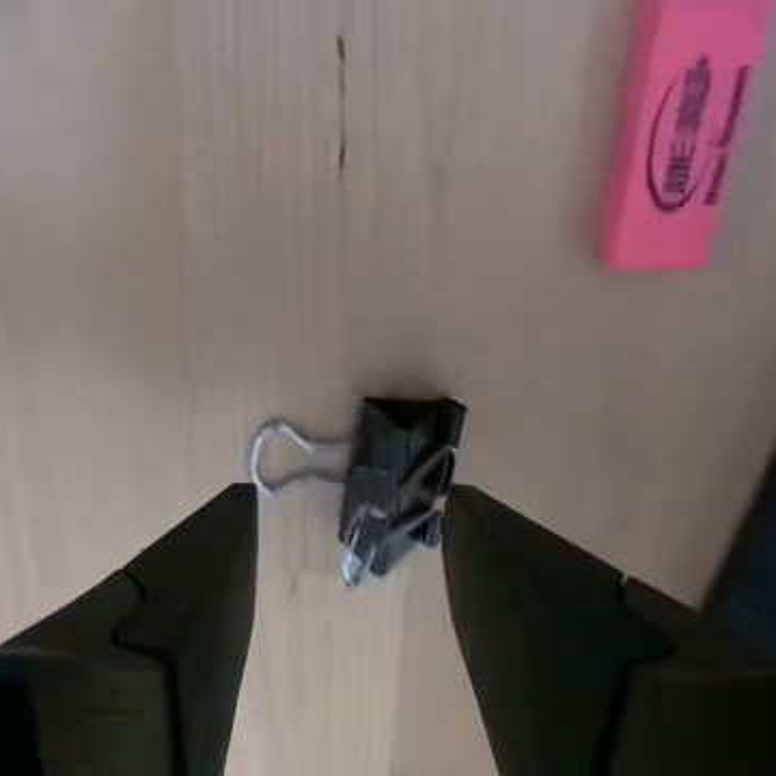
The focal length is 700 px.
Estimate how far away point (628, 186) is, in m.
0.124
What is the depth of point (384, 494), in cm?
14.2
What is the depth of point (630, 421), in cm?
14.9
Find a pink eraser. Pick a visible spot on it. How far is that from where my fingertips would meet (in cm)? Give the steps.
Where the fingertips would meet: at (353, 516), depth ~ 11.0 cm
Pink eraser: at (690, 130), depth ~ 12.2 cm
Ahead = object depth - fingertip depth = 12.2 - 11.0 = 1.2 cm
Right of the fingertips ~ 6.1 cm
Down from the fingertips ~ -6.6 cm
Straight-line distance = sqrt(ahead**2 + right**2 + down**2) = sqrt(1.2**2 + 6.1**2 + (-6.6)**2) = 9.1 cm
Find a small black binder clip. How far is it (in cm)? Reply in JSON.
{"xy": [410, 440], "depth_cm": 13.6}
